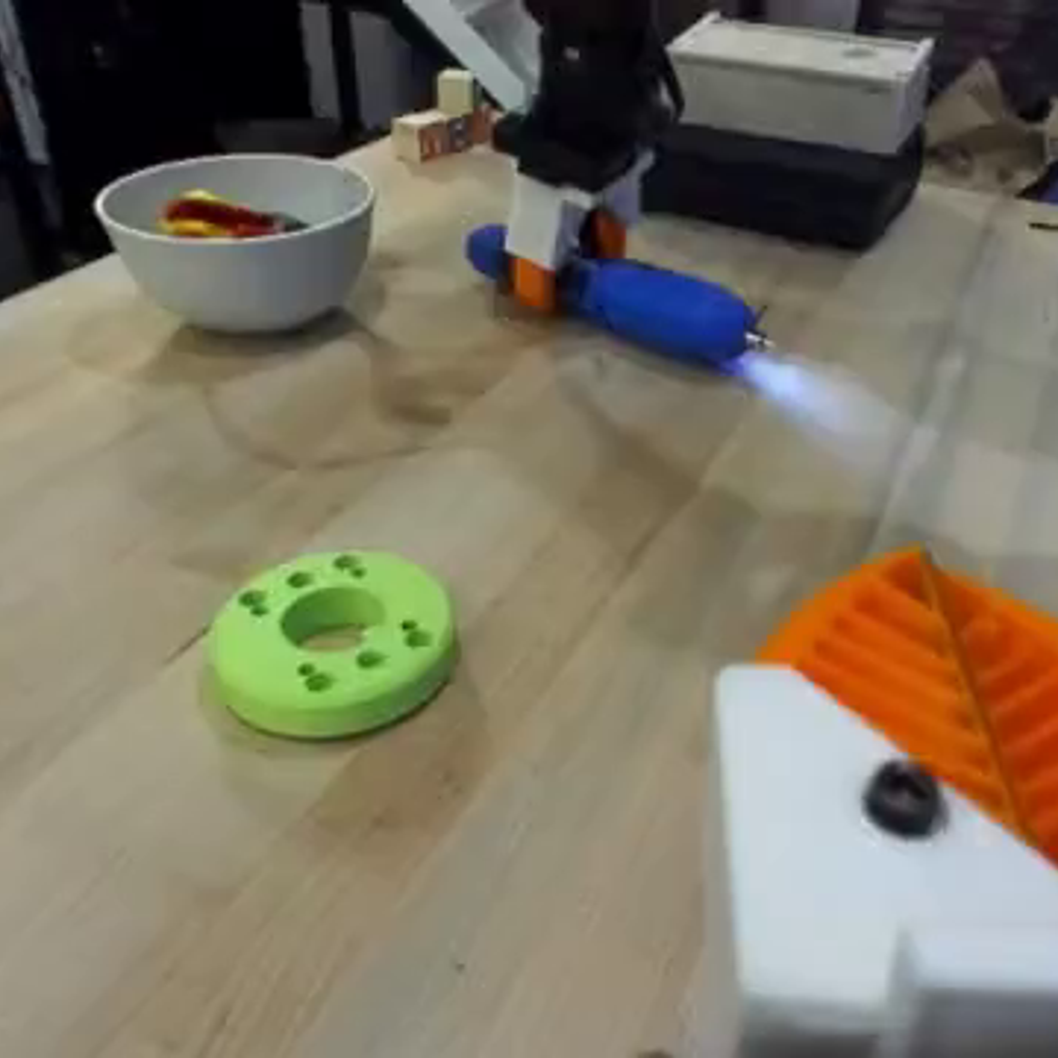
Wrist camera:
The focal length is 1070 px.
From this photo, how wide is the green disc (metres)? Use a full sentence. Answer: In reality, the green disc is 0.09 meters wide.
